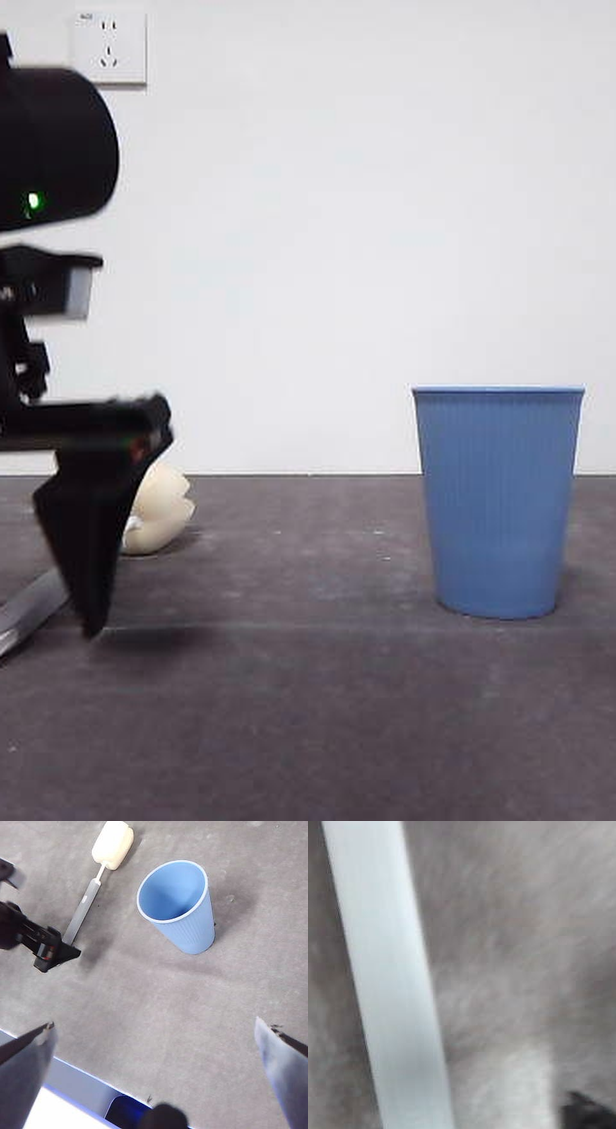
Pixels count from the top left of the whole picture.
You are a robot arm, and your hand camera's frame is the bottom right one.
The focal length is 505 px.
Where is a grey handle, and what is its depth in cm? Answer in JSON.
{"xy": [390, 996], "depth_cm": 12.7}
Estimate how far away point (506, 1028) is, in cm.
14.2
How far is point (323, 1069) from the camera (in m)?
0.140
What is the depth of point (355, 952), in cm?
12.9
